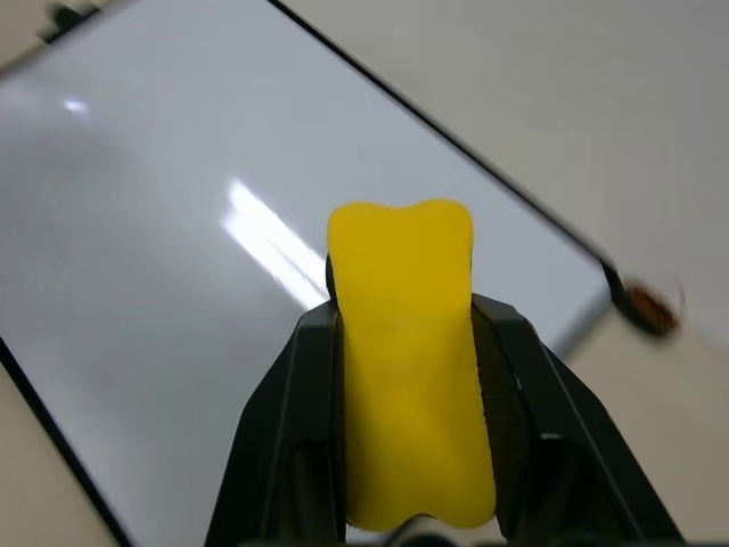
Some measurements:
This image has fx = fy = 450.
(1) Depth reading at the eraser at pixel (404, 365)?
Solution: 8.6cm
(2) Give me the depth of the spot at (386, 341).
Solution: 8.7cm
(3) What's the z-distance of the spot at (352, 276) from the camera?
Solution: 9.3cm
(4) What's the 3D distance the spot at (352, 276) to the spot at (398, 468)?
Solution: 3.8cm
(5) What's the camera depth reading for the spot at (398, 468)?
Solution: 7.9cm
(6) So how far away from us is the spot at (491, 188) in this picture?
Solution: 20.2cm
